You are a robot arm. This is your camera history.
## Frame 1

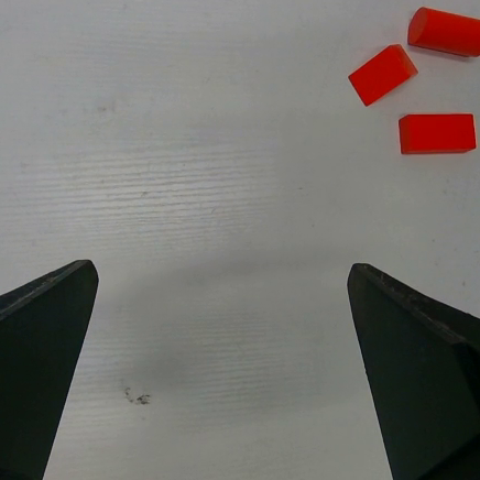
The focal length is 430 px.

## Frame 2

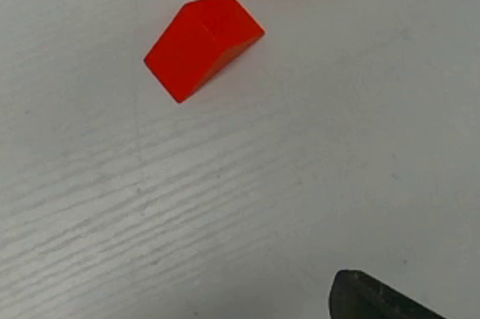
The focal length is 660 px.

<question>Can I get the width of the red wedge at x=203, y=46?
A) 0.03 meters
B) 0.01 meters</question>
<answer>A)</answer>
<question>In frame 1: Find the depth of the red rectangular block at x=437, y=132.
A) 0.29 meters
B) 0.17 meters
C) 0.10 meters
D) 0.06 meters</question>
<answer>A)</answer>
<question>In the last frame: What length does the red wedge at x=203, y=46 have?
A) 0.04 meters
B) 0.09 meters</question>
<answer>A)</answer>
